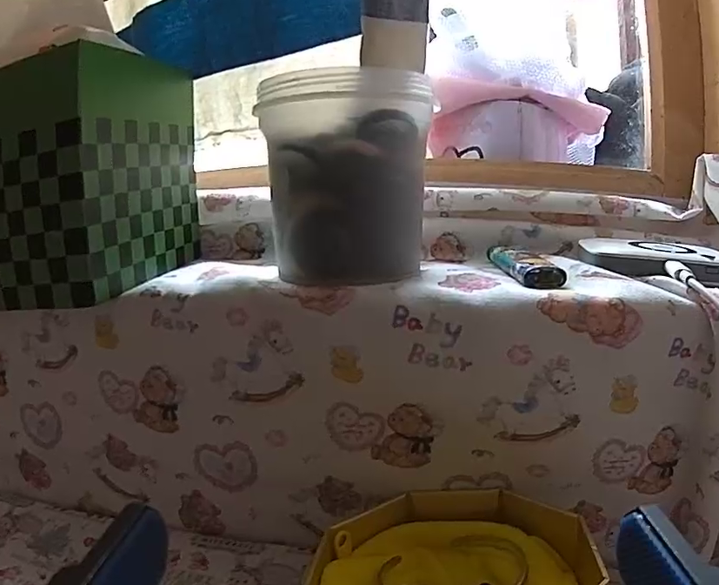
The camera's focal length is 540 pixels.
Q: What is the depth value of pixel [658, 243]? Report lengths in millimetres.
A: ~294 mm
Q: Report the depth value at pixel [459, 245]. Report lengths in millimetres.
A: ~332 mm
Q: Does the plastic jar lie beyond 150 mm of the camera? Answer yes or no.
A: Yes
